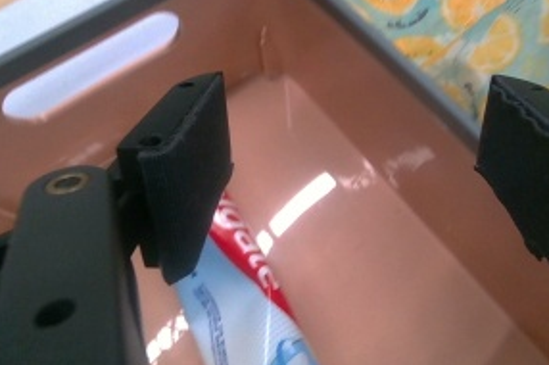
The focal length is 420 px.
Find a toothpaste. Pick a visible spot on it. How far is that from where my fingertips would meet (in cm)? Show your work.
Where the fingertips would meet: pixel (346, 124), depth ≈ 10.8 cm
Toothpaste: pixel (244, 329), depth ≈ 16.9 cm
Ahead = object depth − fingertip depth = 16.9 − 10.8 = 6.1 cm
Right of the fingertips ≈ -3.9 cm
Down from the fingertips ≈ 8.1 cm
Total distance = √(ahead² + right² + down²) = √(6.1² + (-3.9)² + 8.1²) = 10.9 cm
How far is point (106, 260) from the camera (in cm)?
5.8
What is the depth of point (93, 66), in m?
0.200
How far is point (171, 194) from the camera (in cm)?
7.9
